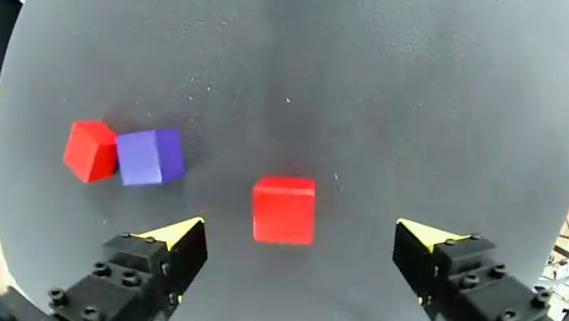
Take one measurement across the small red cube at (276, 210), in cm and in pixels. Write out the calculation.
True size ≈ 3.0 cm
Edges: (254, 210), (313, 210)
Apparent size = 313 − 254 = 59 px
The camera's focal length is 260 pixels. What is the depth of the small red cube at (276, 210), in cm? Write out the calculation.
Distance = focal length × true size / apparent size = 260 × 3.0 / 59 = 13.2 cm
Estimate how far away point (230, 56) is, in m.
0.154
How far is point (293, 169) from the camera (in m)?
0.156
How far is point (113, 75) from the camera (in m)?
0.153
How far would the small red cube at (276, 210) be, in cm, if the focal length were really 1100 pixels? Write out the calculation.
Distance = focal length × true size / apparent size = 1100 × 3.0 / 59 = 55.9 cm
